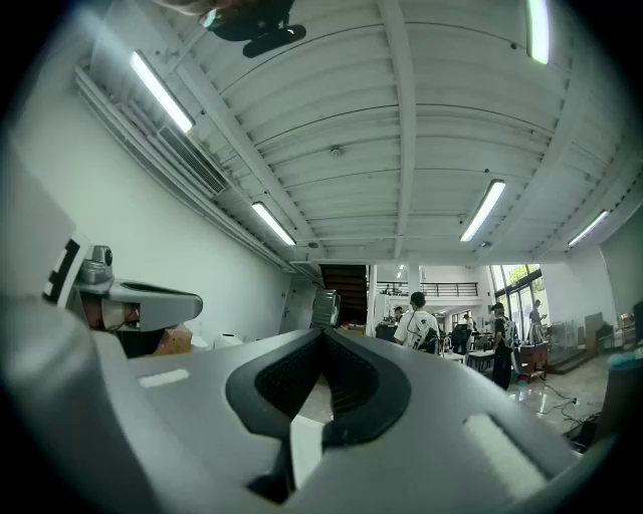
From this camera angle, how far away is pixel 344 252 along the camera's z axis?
3472mm

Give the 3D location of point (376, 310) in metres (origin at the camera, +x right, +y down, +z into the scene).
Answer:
(1.314, 1.461, 3.638)

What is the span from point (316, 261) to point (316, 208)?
5.191ft

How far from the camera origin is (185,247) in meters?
1.96

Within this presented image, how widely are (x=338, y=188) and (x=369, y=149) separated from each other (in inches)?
26.11

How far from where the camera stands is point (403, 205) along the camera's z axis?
5.717 feet

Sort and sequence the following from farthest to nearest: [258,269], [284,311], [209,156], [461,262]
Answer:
[284,311], [258,269], [461,262], [209,156]

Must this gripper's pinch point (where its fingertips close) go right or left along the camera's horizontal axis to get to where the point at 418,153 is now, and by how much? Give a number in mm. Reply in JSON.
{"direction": "right", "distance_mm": 964}

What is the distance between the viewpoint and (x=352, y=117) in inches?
42.93

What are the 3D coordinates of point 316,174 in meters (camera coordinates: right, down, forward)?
(-0.100, -0.994, 1.749)

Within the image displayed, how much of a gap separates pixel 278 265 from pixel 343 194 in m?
2.89

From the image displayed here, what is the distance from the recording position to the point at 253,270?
3.39 metres

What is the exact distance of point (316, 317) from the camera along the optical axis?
10.714 ft

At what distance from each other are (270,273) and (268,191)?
2.58 meters

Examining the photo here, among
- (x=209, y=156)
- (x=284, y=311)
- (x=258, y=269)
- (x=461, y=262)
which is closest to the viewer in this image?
(x=209, y=156)

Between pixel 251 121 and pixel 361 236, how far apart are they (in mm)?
2211

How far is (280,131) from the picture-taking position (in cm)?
128.2

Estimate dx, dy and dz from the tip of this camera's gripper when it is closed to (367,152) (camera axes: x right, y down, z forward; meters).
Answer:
(0.448, -1.122, 1.272)

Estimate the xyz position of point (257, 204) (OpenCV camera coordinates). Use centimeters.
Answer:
(-90.5, -66.9, 188.0)

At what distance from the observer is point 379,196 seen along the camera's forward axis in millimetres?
1895

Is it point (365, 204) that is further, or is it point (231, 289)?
point (231, 289)

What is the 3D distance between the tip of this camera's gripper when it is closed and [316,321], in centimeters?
345.3

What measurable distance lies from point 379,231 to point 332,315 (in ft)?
6.66

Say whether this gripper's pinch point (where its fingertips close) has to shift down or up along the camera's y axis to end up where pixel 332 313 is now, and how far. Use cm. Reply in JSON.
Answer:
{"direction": "down", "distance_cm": 126.9}

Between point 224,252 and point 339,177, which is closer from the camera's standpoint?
point 339,177

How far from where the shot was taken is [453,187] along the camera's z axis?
144.3 centimetres
